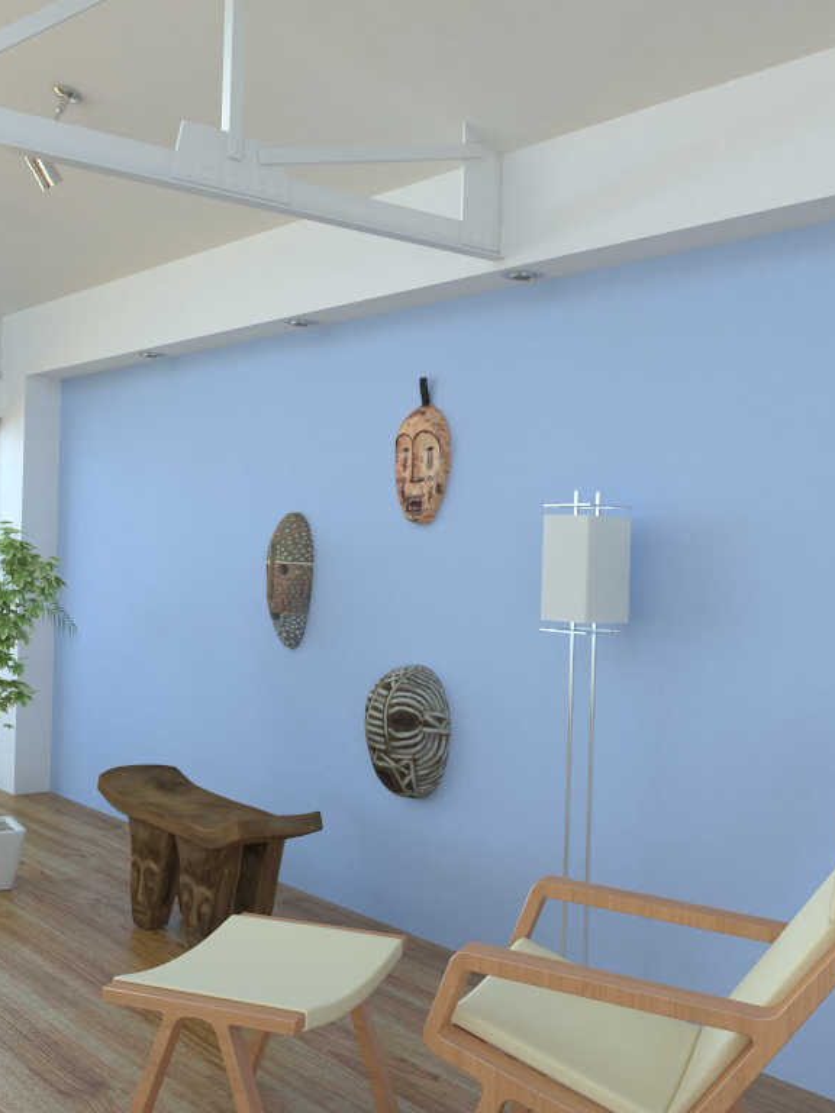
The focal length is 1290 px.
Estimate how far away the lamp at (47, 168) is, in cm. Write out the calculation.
Endpoints: (67, 86), (43, 190)
Real span ≈ 36.7 cm
Span in the image = sqrt((67 - 43)^2 + (190 - 86)^2) = 107 px
Depth = focal length * real span / span in the image = 1290 * 36.7 / 107 = 442.5 cm
